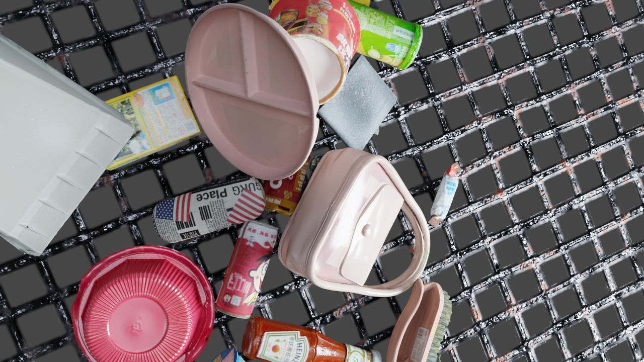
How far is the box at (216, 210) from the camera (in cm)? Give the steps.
Edge pixels: (154, 226), (264, 193)
True span ~ 16.0 cm
Span in the image = sqrt((264 - 154)**2 + (226 - 193)**2) = 115 px
Focal length ~ 460 px
Distance = focal length * true span / span in the image = 460 * 16.0 / 115 = 64.0 cm
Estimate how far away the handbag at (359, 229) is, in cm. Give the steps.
Edge pixels: (279, 241), (430, 241)
True span ~ 21.9 cm
Span in the image = 430 - 279 = 151 px
Distance = focal length * true span / span in the image = 460 * 21.9 / 151 = 66.7 cm
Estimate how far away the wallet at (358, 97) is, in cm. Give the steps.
Edge pixels: (381, 77), (338, 136)
True span ~ 10.9 cm
Span in the image = sqrt((381 - 338)**2 + (136 - 77)**2) = 73 px
Distance = focal length * true span / span in the image = 460 * 10.9 / 73 = 68.7 cm
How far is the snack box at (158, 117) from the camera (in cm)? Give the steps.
Edge pixels: (107, 168), (200, 131)
True span ~ 14.0 cm
Span in the image = sqrt((200 - 107)**2 + (168 - 131)**2) = 100 px
Distance = focal length * true span / span in the image = 460 * 14.0 / 100 = 64.4 cm
